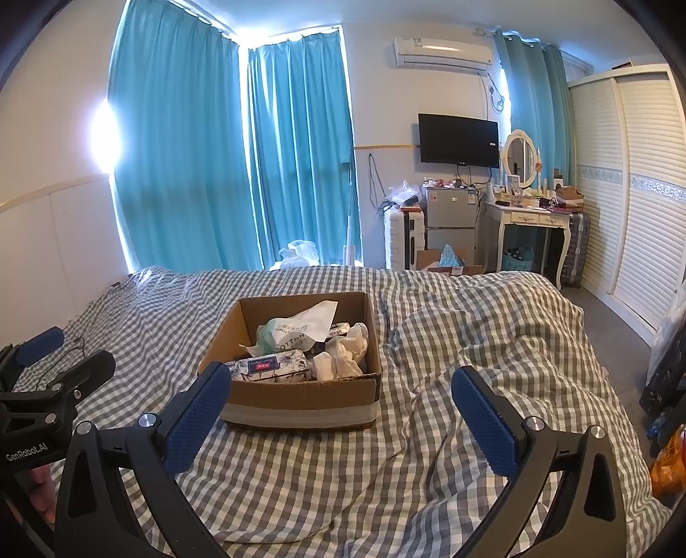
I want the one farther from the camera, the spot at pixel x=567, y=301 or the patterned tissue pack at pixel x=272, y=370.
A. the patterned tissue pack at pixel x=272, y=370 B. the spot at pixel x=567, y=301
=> B.
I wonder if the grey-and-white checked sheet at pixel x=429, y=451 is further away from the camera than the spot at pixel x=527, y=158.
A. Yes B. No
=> B.
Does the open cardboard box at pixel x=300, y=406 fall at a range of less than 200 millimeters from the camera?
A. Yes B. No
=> B.
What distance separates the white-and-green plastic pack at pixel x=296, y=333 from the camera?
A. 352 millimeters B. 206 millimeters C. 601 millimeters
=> A.
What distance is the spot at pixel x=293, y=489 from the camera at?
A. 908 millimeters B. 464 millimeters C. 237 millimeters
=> C.
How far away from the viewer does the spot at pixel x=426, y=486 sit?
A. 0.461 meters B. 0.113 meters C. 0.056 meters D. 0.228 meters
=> D.
